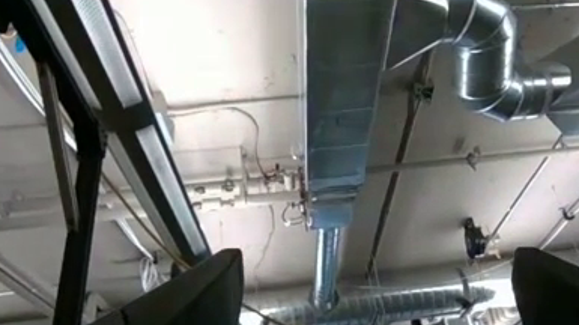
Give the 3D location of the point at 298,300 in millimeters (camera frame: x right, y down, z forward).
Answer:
(84, 1161, 4062)

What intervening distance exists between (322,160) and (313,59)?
0.667 m

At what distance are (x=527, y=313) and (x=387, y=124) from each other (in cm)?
275.7

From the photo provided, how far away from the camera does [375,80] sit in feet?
6.537

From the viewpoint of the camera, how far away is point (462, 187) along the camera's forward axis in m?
3.335

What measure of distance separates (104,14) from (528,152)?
273.9 centimetres

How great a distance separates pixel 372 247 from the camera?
388.3cm

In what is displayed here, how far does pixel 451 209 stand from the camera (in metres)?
3.551

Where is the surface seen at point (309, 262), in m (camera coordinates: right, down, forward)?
(0.163, 0.795, 3.831)

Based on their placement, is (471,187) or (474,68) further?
(471,187)

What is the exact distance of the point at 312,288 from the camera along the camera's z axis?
4.044 meters

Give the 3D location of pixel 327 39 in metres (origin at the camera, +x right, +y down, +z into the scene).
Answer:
(0.144, -0.451, 1.813)

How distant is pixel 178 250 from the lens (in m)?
2.336

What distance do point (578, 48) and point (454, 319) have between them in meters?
3.101

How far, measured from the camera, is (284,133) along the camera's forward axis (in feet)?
8.851

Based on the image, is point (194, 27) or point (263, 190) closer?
point (194, 27)

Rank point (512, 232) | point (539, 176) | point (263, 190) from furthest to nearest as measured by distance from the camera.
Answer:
point (512, 232)
point (539, 176)
point (263, 190)

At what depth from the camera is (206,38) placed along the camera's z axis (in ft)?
7.013

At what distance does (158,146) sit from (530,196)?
110.91 inches

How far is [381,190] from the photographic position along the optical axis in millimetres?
3271

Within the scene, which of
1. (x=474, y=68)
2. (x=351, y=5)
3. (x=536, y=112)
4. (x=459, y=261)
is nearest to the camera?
(x=351, y=5)

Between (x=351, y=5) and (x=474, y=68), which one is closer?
(x=351, y=5)

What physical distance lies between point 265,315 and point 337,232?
3.864 ft
